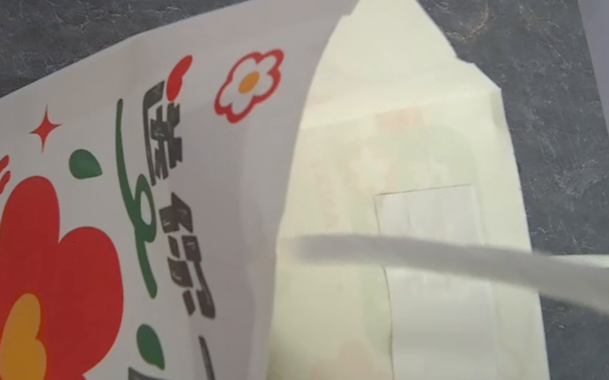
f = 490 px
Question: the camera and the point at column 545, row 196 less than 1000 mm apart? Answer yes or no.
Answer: Yes.

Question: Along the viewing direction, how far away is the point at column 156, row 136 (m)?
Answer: 0.124

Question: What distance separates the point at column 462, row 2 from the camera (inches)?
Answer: 24.8

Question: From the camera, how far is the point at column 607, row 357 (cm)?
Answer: 63.5

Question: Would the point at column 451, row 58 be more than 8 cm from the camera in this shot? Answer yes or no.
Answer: Yes.

